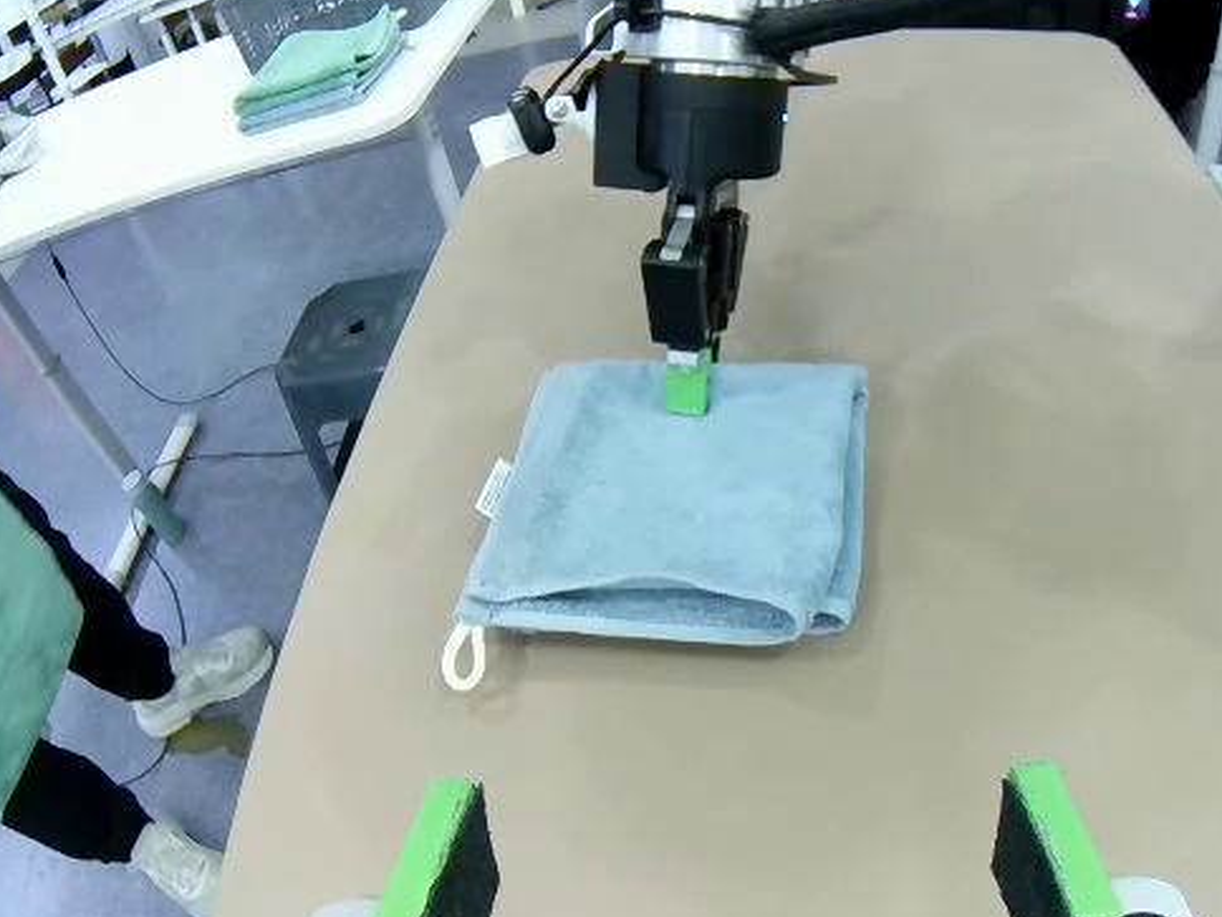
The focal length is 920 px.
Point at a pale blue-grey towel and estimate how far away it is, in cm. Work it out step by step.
Location: (675, 496)
Endpoints: (495, 501), (861, 506)
Apparent size = sqrt((861 - 495)**2 + (506 - 501)**2) = 366 px
Physical size ~ 18.7 cm
Distance from the camera = focal length * physical size / apparent size = 920 * 18.7 / 366 = 47.0 cm
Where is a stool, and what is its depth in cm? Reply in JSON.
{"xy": [344, 352], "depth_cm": 134.6}
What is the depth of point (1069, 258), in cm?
56.5
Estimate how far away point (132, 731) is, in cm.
144.5
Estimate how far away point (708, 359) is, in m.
0.46
